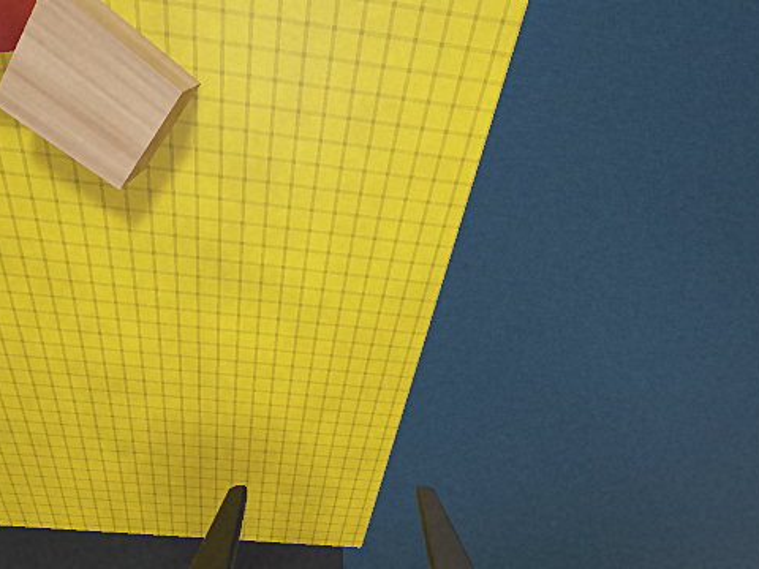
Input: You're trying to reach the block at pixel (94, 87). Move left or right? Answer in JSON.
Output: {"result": "left"}
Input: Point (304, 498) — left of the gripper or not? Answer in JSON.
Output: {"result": true}
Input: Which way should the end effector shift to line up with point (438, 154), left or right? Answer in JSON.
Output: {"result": "right"}
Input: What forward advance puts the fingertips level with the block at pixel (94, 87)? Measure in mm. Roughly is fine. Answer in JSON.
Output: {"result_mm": 113}
